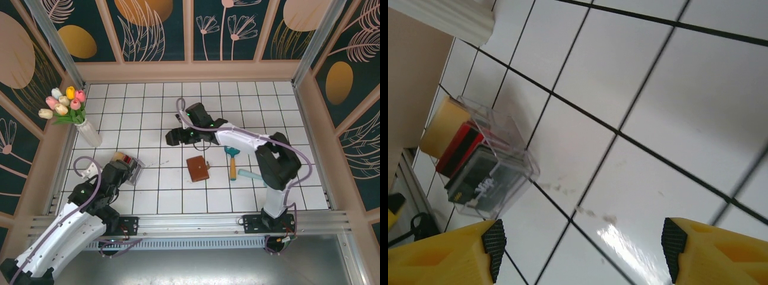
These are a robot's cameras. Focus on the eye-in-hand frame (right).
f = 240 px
What side-to-side motion aligns the claw with the card box at pixel (x=489, y=160), in inches? Answer: 3.8 inches left
how far do the fingers have to go forward to get to the card box at pixel (x=489, y=160)
Give it in inches. Answer: 5.9 inches
